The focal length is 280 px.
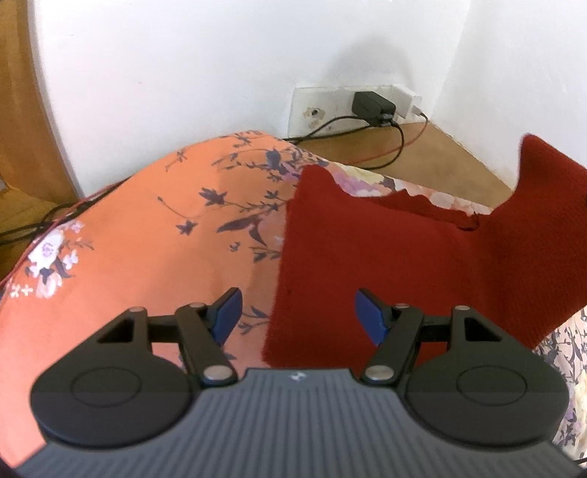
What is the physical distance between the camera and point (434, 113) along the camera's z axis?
0.589 m

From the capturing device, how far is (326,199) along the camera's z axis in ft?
0.992

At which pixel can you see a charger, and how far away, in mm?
(369, 105), 407 mm

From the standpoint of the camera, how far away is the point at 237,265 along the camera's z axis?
278 mm

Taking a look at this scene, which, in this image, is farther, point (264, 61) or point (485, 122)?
point (485, 122)

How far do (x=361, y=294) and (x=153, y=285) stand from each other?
20.9cm

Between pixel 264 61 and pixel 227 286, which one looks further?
pixel 264 61

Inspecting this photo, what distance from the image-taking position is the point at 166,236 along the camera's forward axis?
283 millimetres

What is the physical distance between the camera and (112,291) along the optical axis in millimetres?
234

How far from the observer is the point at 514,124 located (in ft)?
1.362

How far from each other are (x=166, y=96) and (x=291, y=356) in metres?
0.317

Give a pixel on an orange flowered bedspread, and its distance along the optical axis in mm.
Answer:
(139, 239), 273 mm

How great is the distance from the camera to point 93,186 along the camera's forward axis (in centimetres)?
30.1

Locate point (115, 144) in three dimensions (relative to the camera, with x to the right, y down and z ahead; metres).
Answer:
(-0.228, -0.117, 0.283)

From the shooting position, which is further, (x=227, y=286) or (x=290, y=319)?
(x=227, y=286)

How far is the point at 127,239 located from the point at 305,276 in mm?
200

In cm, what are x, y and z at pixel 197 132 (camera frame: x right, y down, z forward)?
(-13.2, -14.4, 34.3)

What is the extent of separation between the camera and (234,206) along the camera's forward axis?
31.9 cm

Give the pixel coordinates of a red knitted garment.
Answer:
(388, 257)

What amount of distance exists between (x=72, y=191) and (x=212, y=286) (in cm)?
23.8
